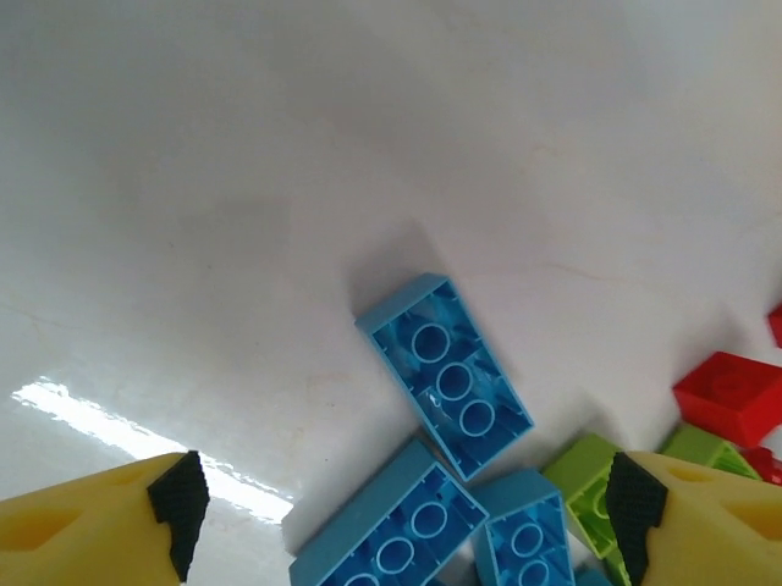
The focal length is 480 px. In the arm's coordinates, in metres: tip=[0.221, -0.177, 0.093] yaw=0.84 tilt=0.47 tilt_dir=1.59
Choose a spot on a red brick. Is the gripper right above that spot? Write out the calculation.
Red brick: pixel (733, 397)
Where the gripper would land: (320, 368)
Offset right in the picture ~ 0.162 m
Offset up in the picture ~ -0.024 m
Picture right, in the arm's axes = (cos(yaw), sin(yaw)) = (cos(0.84), sin(0.84)) = (0.667, 0.745)
Picture up, in the arm's axes = (-sin(yaw), cos(yaw)) = (-0.745, 0.667)
Move = offset right * picture right + offset up * picture up = 0.162 * (0.667, 0.745) + (-0.024) * (-0.745, 0.667) = (0.126, 0.105) m
Target = tip + move = (0.221, -0.177) + (0.126, 0.105) = (0.347, -0.072) m
Distance to move = sqrt(0.126**2 + 0.105**2) = 0.164 m
Lined up (within 0.02 m)? 0.164 >= 0.02, so no
